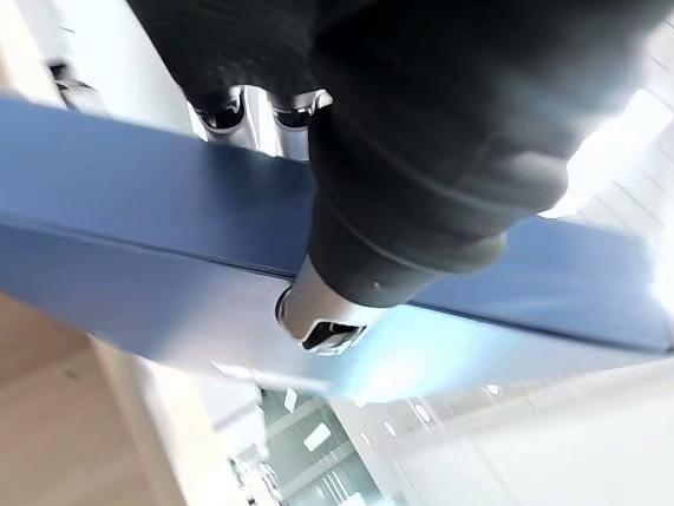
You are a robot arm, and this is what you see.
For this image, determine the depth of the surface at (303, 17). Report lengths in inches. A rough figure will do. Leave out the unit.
3

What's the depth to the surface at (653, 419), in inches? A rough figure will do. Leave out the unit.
59

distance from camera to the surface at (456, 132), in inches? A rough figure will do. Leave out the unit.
2

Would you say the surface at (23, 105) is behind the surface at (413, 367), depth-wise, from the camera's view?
Nope.

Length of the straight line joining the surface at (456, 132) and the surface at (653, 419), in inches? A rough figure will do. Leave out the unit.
82

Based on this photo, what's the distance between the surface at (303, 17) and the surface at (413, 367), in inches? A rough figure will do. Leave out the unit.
6

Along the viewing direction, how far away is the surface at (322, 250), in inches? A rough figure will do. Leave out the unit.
3

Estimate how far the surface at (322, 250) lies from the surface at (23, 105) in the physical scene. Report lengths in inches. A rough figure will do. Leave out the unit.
4

